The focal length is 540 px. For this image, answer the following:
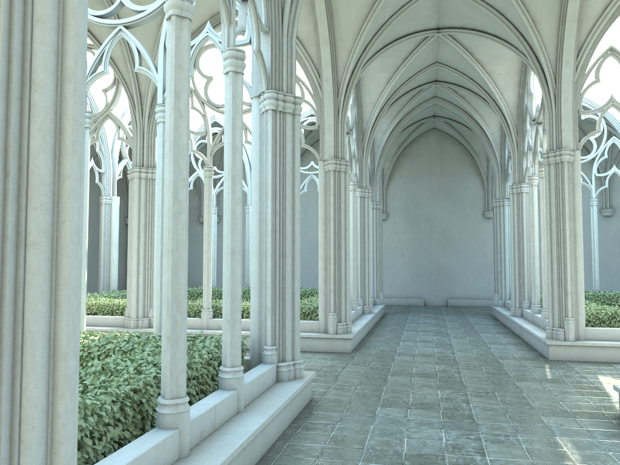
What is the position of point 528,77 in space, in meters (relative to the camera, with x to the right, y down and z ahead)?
(5.74, -4.06, 14.08)

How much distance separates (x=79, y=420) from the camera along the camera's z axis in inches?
140

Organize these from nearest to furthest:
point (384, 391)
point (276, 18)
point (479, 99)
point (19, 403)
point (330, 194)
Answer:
1. point (19, 403)
2. point (276, 18)
3. point (384, 391)
4. point (330, 194)
5. point (479, 99)

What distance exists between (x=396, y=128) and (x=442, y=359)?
1110cm

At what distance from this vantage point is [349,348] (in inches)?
436

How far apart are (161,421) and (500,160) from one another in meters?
16.8

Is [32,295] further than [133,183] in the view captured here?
No

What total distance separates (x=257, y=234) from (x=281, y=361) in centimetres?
167

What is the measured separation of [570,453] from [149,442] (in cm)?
399

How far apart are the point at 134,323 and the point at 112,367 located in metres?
7.79

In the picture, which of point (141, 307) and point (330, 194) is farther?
point (141, 307)

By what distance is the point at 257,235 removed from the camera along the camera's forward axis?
7.07 metres

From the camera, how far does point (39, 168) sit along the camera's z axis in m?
2.49

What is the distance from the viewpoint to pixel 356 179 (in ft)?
51.9

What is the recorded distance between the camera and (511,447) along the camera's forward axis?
17.7 feet

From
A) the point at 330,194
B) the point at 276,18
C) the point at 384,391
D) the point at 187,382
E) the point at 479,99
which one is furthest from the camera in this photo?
the point at 479,99

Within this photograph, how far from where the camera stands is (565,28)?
10.2 metres

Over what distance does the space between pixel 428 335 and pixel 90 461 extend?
36.1 feet

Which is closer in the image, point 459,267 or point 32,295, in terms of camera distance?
point 32,295

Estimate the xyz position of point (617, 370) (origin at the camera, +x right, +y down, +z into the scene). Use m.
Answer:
(5.32, 2.38, 9.27)

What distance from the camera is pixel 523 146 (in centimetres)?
1499

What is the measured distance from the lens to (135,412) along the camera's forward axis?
443cm

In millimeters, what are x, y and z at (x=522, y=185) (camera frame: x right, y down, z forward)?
(5902, -1305, 14932)
